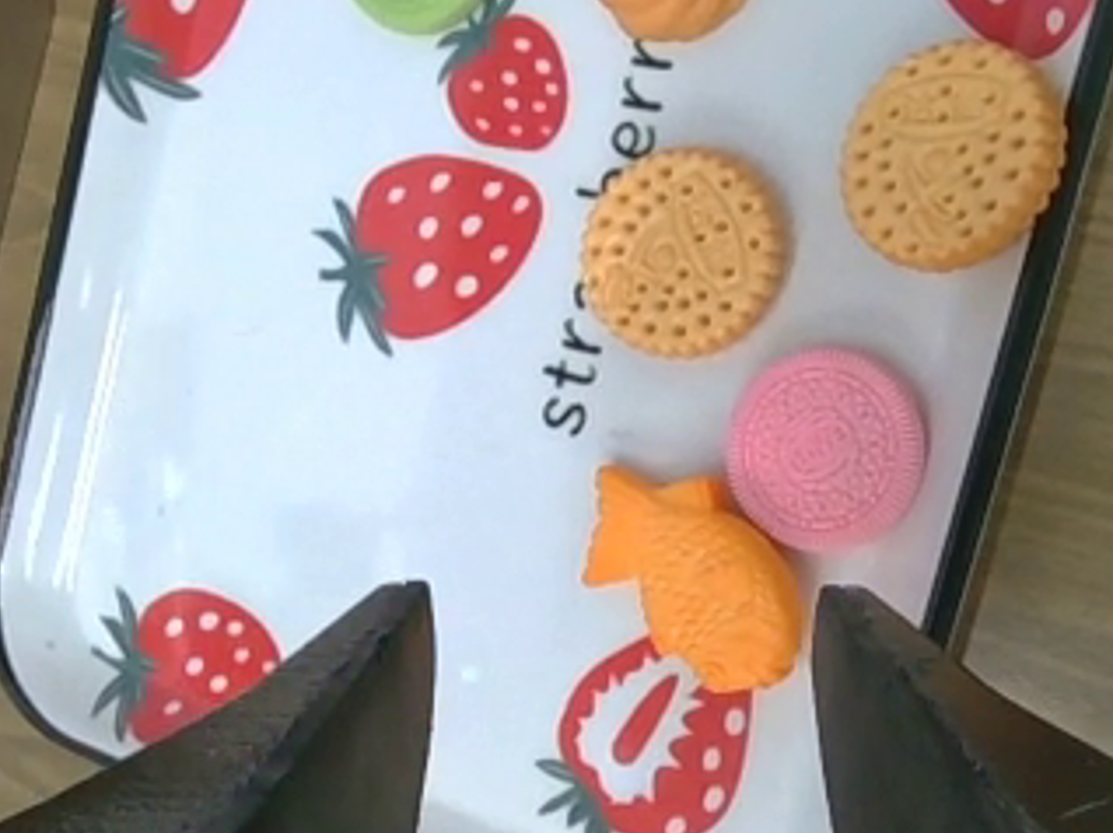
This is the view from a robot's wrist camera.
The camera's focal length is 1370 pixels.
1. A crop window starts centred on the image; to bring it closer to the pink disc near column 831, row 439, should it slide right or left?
Right.
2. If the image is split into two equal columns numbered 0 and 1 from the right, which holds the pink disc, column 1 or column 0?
Column 0.
